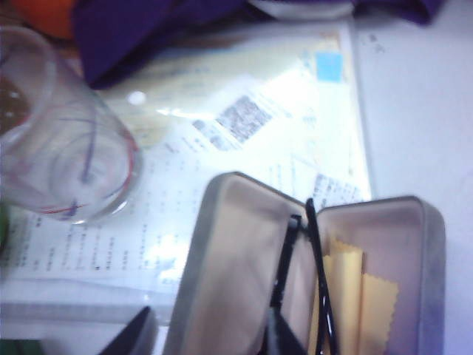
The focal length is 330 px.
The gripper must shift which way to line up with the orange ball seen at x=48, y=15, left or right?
Should be left.

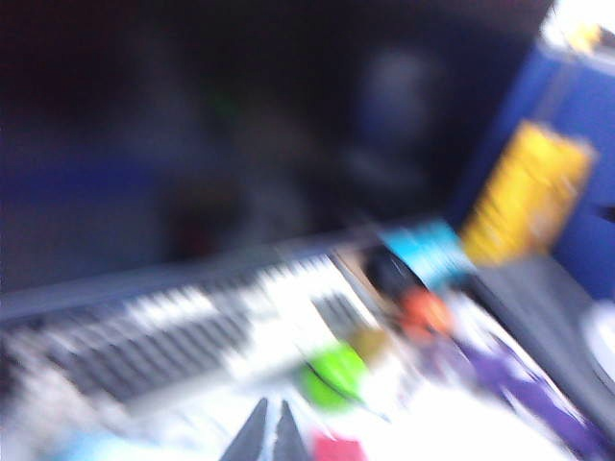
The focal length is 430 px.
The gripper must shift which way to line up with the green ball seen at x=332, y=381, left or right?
Should be right.

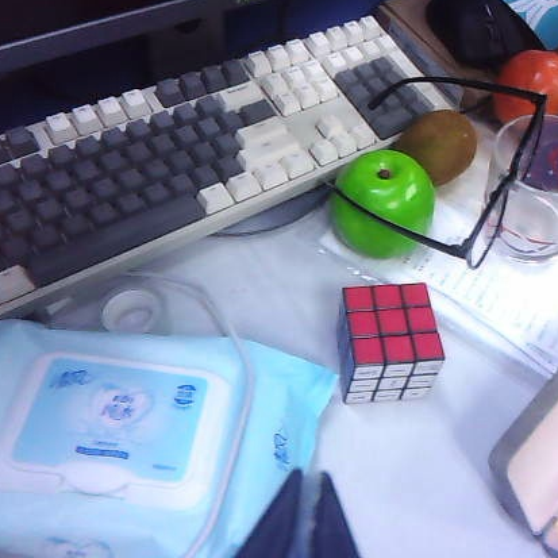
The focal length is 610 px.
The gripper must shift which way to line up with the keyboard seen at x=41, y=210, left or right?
Should be left.

